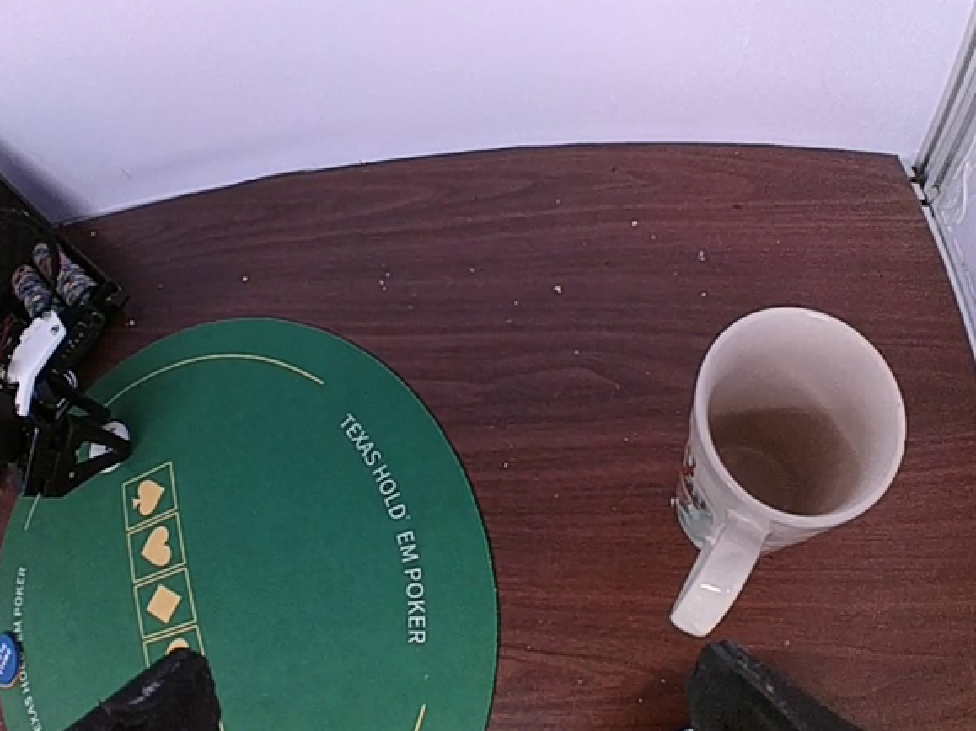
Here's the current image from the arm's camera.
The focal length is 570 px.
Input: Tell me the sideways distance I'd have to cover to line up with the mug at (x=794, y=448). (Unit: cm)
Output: 18.9 cm to the right
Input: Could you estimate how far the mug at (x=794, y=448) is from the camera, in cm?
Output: 26.9 cm
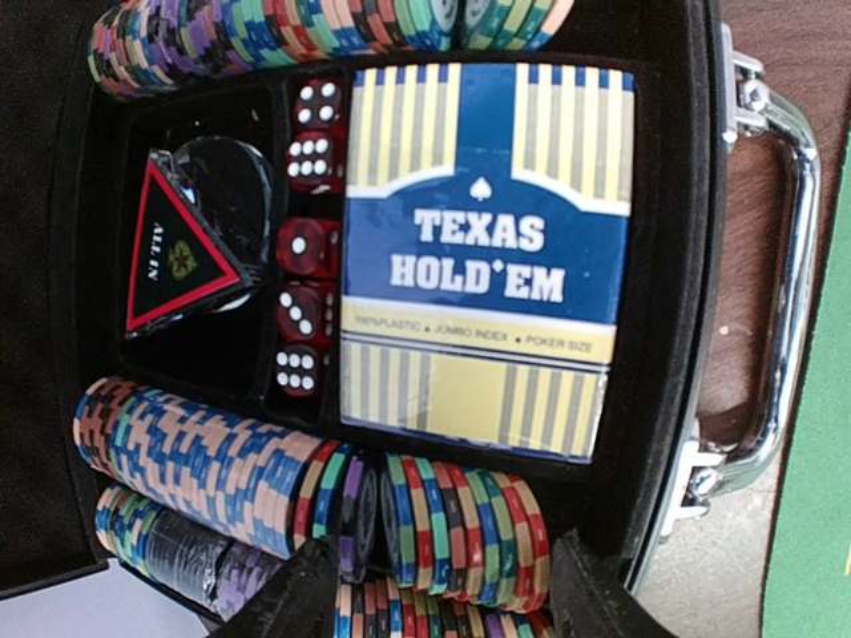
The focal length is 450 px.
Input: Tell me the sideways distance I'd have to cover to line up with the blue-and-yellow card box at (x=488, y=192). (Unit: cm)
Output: 0.9 cm to the right
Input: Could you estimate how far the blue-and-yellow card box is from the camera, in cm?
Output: 9.3 cm
